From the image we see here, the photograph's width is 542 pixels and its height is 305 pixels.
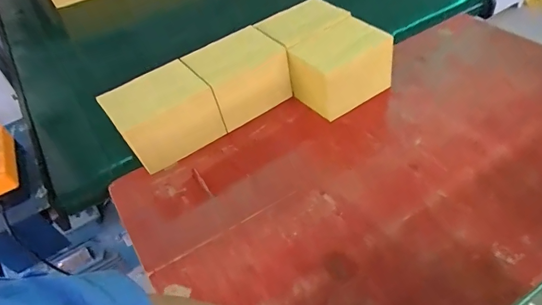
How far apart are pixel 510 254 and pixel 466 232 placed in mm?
60

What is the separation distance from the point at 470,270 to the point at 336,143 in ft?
0.99

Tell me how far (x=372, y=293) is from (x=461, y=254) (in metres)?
0.14

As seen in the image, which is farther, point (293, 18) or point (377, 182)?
point (293, 18)

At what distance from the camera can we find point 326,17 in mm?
786

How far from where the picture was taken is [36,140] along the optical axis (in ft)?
2.64

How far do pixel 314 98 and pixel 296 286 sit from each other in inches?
14.36

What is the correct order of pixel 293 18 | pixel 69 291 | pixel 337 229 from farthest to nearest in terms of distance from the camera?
pixel 293 18 > pixel 337 229 > pixel 69 291

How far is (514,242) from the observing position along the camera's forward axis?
51.9cm

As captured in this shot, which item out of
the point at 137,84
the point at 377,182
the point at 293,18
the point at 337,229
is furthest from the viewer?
the point at 293,18

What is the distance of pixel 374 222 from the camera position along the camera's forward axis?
57.3cm

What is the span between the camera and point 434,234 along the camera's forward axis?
1.774ft

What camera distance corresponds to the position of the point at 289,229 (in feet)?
1.93

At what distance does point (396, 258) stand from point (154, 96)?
18.04 inches

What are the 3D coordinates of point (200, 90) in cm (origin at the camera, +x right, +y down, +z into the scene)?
(-11.7, -10.3, 67.5)

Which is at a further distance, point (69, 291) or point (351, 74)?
point (351, 74)

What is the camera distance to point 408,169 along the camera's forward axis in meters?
0.64

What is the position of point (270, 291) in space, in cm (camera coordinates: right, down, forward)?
(-0.1, 18.4, 51.2)

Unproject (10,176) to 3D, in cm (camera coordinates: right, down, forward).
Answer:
(-40.0, 3.8, 62.5)

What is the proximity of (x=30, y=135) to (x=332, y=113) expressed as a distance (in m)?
0.59

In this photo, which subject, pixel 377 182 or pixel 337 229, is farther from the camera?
pixel 377 182

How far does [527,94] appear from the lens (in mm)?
734

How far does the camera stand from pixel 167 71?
70.8 centimetres
